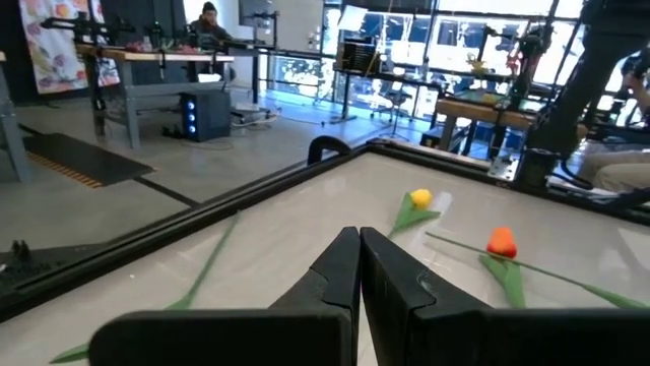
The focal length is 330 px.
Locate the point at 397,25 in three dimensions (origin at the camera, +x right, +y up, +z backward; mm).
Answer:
(944, 2180, -4456)

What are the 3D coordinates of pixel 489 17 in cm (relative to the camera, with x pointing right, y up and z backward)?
(196.9, 206.2, -399.2)

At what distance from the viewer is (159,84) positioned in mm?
3095

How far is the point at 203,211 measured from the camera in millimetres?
449

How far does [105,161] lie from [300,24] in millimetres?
3363

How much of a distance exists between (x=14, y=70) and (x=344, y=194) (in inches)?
174.85

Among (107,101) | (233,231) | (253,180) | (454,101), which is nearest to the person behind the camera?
(233,231)

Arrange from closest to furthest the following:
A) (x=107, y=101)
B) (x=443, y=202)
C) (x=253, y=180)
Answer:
1. (x=443, y=202)
2. (x=253, y=180)
3. (x=107, y=101)

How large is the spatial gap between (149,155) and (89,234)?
4.258 feet

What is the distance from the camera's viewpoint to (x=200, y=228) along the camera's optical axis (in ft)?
1.41

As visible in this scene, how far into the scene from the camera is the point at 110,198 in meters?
2.14

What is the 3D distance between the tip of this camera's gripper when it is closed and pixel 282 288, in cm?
26.1

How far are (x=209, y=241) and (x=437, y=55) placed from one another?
4.60 m

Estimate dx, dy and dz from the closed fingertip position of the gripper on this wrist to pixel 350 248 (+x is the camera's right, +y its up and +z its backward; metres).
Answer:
(-0.004, 0.002, 0.022)

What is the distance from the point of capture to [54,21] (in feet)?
9.68

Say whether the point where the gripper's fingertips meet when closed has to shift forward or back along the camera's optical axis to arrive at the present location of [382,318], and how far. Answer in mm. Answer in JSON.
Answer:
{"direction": "back", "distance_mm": 32}

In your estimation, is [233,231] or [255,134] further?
[255,134]

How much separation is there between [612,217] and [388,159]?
0.45 metres

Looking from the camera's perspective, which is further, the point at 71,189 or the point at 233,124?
the point at 233,124

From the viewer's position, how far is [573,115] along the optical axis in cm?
53.1

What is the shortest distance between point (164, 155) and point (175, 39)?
1236 millimetres

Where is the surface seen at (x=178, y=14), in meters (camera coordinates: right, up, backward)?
(-1.639, 1.870, -3.558)

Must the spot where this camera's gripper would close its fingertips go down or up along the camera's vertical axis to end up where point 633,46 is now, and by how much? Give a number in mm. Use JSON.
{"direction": "up", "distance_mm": 190}

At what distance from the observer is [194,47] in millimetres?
3316

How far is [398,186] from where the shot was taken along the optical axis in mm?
640

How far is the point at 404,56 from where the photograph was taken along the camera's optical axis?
14.792 ft
